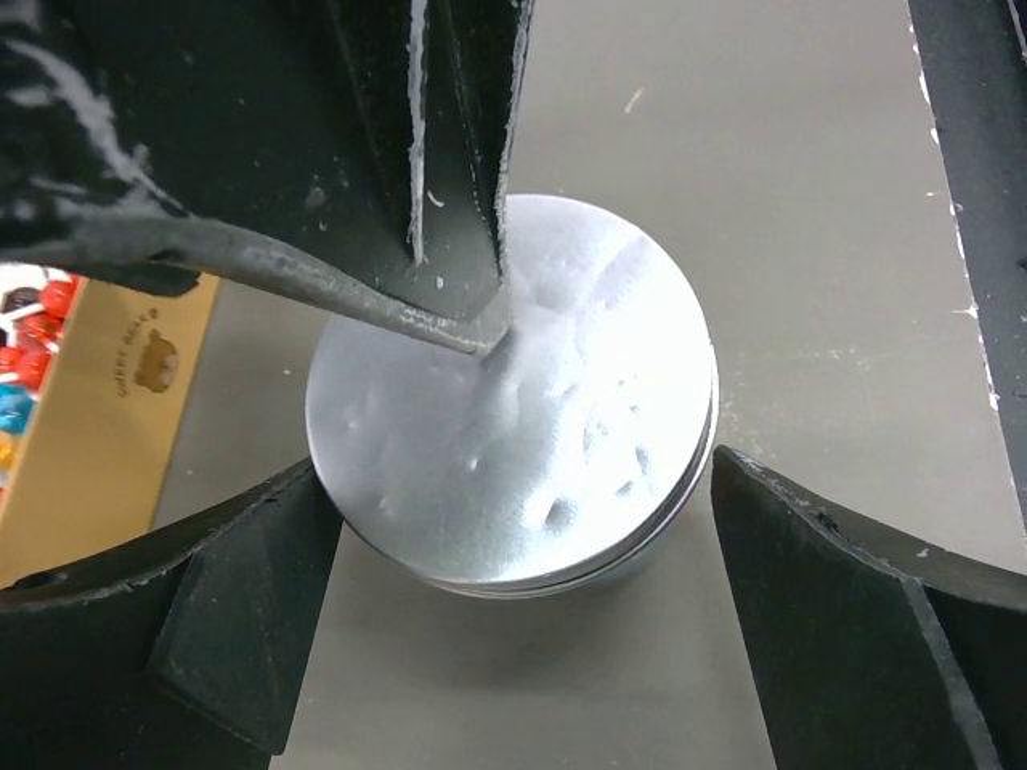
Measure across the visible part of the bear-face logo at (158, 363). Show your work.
Actual size: about 1.8 cm
Edges: (148, 389), (168, 340)
Apparent size = sqrt((168 - 148)^2 + (389 - 340)^2) = 53 px
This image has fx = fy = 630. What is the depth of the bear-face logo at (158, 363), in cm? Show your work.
Distance = focal length * actual size / apparent size = 630 * 1.8 / 53 = 21.4 cm
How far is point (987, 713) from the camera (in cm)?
6.1
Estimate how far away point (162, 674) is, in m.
0.077
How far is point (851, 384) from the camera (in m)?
0.172
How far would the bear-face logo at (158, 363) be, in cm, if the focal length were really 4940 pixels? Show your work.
Distance = focal length * actual size / apparent size = 4940 * 1.8 / 53 = 167.8 cm
